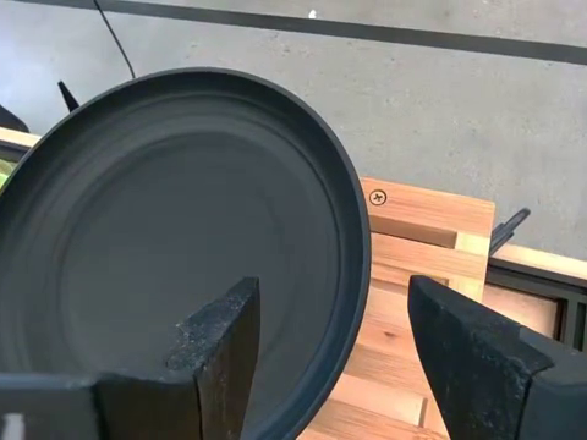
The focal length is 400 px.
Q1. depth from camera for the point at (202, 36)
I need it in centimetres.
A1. 170.3 centimetres, roughly.

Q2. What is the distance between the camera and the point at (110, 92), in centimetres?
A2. Roughly 21.5 centimetres from the viewpoint.

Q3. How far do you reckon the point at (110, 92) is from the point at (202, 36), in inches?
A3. 66.0 inches

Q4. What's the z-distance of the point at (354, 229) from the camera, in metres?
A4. 0.167 metres from the camera.

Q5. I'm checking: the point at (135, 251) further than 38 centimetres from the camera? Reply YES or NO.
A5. NO

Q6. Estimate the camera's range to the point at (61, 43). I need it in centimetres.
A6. I'd say 186.3 centimetres.

